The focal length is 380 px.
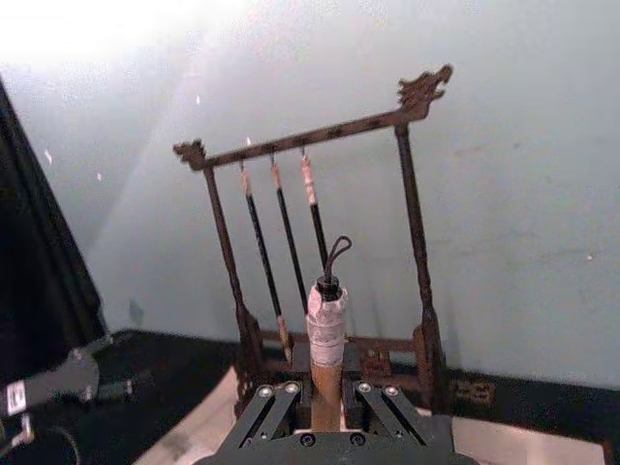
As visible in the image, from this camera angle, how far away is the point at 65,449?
0.543m

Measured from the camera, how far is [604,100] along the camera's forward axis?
35.4 cm

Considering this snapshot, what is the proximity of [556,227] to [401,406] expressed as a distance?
37.1 centimetres

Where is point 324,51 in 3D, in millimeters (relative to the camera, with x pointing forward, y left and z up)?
(478, -20, 228)

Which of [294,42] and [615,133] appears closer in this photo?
[615,133]

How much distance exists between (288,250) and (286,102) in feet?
0.734

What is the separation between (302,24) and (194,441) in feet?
1.810

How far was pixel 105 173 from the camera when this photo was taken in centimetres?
79.7

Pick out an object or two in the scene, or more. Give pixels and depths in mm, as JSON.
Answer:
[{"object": "handle", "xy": [327, 360], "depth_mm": 139}]

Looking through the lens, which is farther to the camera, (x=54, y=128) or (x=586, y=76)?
(x=54, y=128)

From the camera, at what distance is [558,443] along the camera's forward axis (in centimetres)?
36.4

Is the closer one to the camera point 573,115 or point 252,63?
point 573,115

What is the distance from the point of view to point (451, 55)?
1.335 feet

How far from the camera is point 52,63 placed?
0.769m

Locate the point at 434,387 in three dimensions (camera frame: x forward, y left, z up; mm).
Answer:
(388, -130, -159)

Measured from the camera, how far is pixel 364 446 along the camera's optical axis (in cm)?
9.6

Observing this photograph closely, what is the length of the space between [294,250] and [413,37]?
0.273m

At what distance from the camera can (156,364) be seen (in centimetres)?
72.2
